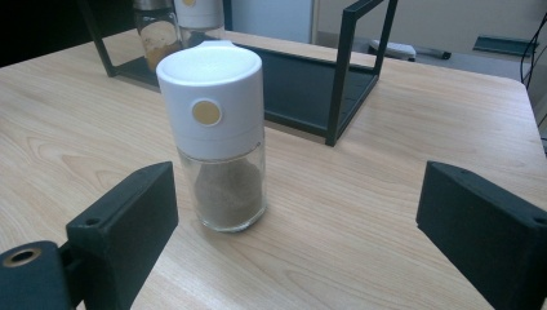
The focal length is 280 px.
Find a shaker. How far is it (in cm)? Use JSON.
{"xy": [217, 133], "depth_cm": 16.5}
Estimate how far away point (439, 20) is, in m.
1.337
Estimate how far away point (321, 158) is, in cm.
30.9
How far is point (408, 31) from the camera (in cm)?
143.5
